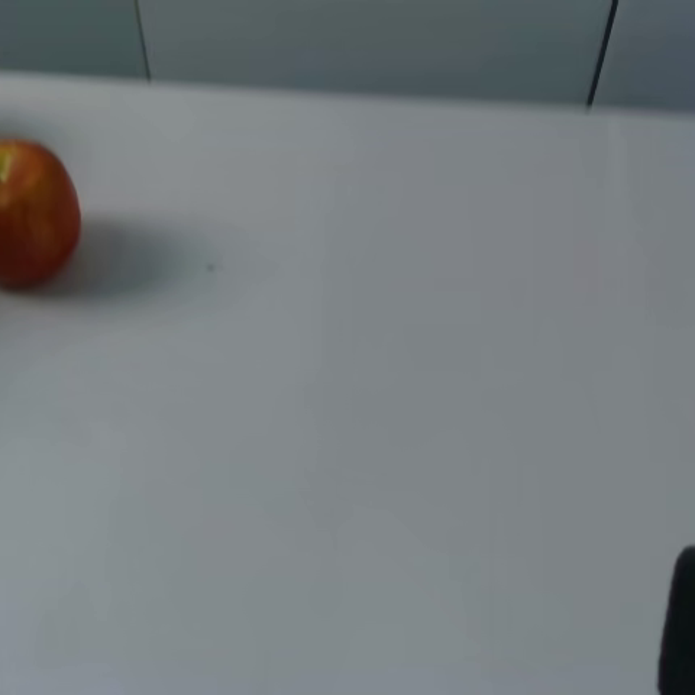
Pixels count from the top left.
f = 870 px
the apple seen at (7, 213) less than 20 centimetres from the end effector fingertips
no

